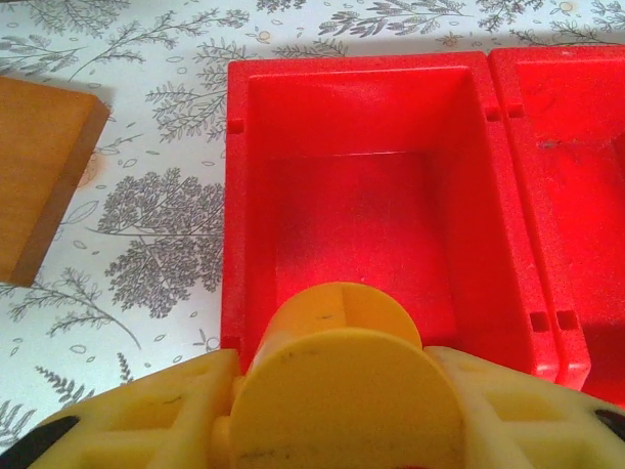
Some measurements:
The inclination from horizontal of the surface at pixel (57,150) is 2 deg.
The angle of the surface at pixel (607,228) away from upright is 90 deg.
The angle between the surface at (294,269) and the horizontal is 1 deg.
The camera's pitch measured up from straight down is 17 deg.
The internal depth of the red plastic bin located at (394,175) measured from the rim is 3 in.
